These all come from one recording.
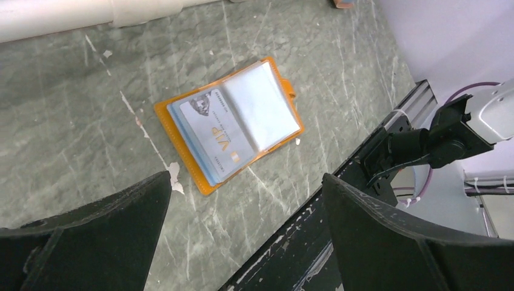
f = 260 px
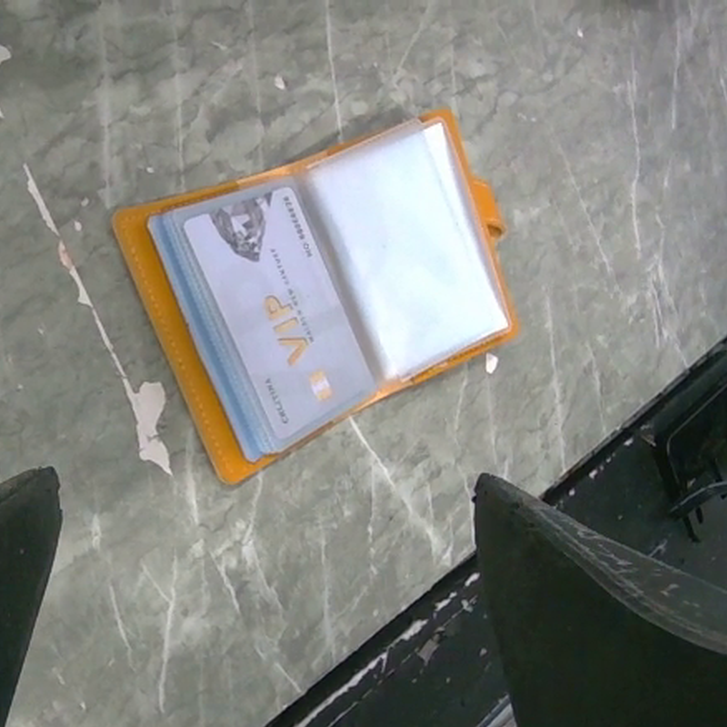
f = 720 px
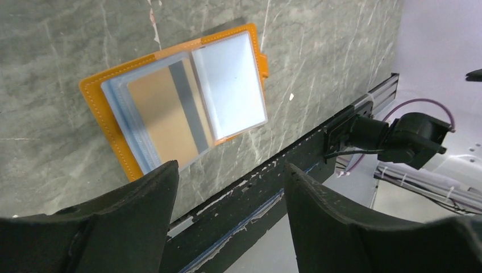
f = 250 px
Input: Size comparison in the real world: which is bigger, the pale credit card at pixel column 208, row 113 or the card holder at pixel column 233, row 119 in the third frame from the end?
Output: the card holder
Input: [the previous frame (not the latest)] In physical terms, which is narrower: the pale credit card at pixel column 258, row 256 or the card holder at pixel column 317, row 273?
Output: the pale credit card
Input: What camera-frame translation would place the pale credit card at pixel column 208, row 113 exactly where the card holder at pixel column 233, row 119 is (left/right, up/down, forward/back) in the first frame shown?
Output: right by 25 mm; down by 5 mm; forward by 18 mm
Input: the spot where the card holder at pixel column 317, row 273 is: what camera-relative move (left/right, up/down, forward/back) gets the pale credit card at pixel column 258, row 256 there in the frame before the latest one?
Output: right by 23 mm; down by 3 mm; forward by 16 mm
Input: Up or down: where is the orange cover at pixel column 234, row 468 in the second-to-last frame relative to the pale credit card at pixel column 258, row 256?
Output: down
